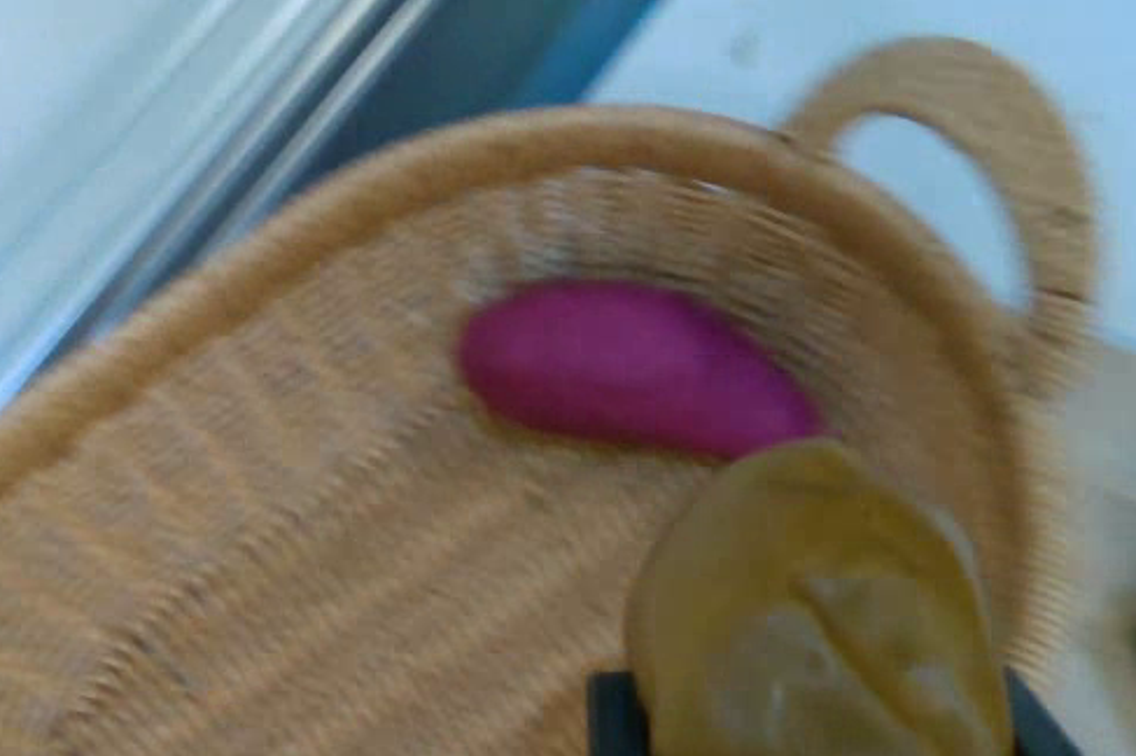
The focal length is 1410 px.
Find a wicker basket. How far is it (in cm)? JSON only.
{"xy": [241, 598], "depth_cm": 44.7}
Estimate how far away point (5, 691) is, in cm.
43.8
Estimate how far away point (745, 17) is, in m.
0.492
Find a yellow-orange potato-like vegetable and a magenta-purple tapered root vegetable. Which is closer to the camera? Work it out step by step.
Yellow-orange potato-like vegetable: pixel (815, 666), depth: about 15.1 cm
Magenta-purple tapered root vegetable: pixel (602, 362), depth: about 40.3 cm
Compare the depths: 15.1 < 40.3
Closer to the camera: yellow-orange potato-like vegetable
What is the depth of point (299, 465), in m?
0.453
